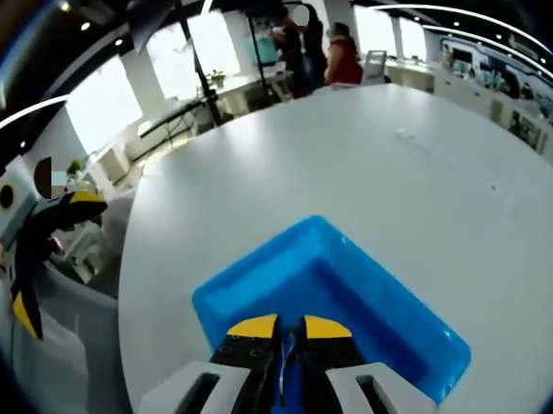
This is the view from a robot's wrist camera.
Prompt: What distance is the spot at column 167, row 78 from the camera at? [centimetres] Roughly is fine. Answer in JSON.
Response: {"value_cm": 278}

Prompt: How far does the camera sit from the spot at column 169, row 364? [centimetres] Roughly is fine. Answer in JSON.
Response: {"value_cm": 14}

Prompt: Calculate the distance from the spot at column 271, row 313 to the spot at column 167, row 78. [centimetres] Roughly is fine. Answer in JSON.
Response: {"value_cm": 416}

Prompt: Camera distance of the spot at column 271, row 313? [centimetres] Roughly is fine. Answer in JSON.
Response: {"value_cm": 16}

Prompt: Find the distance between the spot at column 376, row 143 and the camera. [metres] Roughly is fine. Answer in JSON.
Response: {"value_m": 0.34}

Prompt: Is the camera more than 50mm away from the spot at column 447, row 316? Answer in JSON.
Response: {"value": true}

